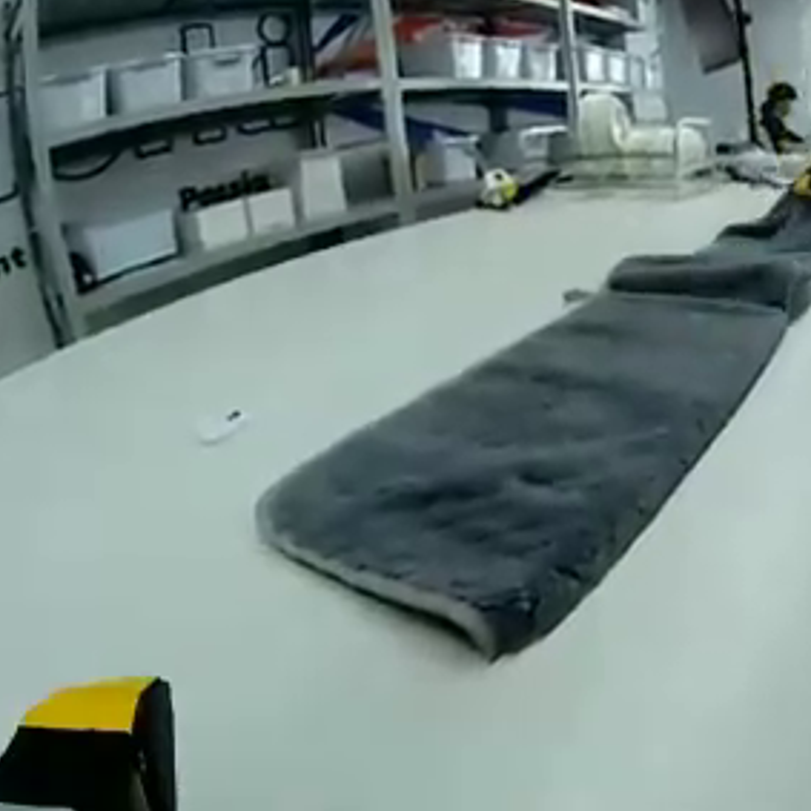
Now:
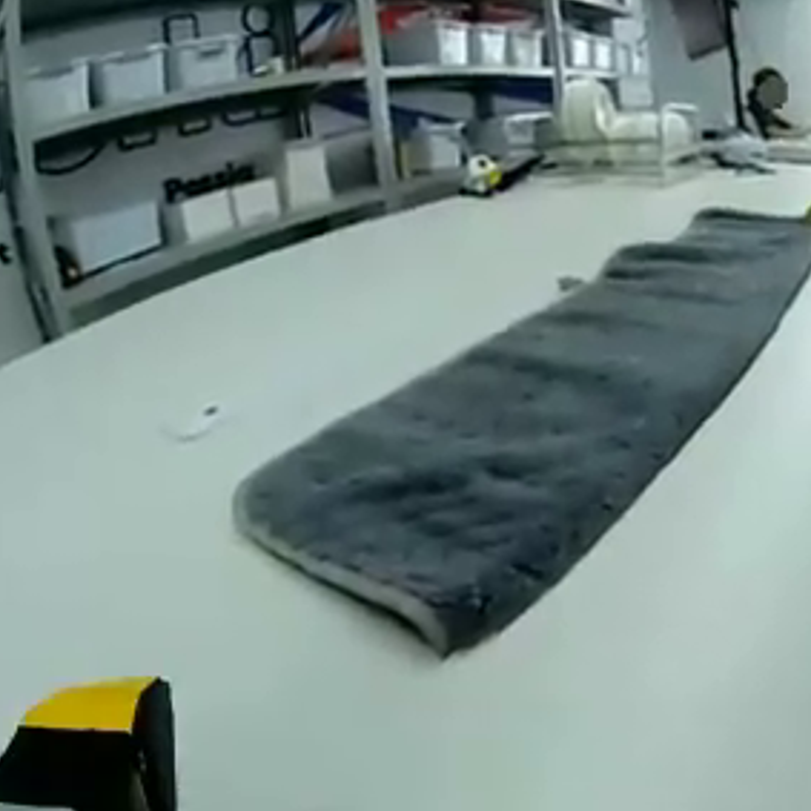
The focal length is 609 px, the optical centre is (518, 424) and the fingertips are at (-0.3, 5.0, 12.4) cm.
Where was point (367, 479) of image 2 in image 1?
[395, 487]
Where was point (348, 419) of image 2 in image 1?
[369, 429]
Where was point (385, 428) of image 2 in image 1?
[406, 438]
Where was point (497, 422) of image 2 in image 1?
[520, 431]
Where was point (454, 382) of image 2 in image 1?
[472, 392]
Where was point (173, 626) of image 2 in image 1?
[194, 630]
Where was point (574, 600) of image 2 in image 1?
[606, 605]
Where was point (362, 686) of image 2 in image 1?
[388, 692]
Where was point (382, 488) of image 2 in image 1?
[411, 496]
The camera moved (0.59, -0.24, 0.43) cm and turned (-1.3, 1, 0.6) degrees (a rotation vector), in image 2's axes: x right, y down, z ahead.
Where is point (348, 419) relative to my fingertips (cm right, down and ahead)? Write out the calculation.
Match in image 1: (369, 429)
Lens distortion: too large to triangulate
Estimated depth ≈ 32.9 cm
Right of the camera ≈ -9.5 cm
Down from the camera ≈ -0.2 cm
Offset = (right, down, depth) - fingertips = (-9.5, -0.2, 32.9) - (-0.3, 5.0, 12.4) = (-9.2, -5.2, 20.5) cm
Would the fingertips close on that exact spot? no
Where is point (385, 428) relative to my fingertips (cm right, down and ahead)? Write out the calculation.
Match in image 1: (406, 438)
Lens distortion: too large to triangulate
Estimated depth ≈ 31.6 cm
Right of the camera = (x - centre x) · depth / focal length = (385 - 518) · 31.6 / 609 = -6.9 cm
Down from the camera = (y - centre y) · depth / focal length = (428 - 424) · 31.6 / 609 = 0.2 cm
Offset = (right, down, depth) - fingertips = (-6.9, 0.2, 31.6) - (-0.3, 5.0, 12.4) = (-6.6, -4.8, 19.2) cm
Would the fingertips close on that exact spot? no
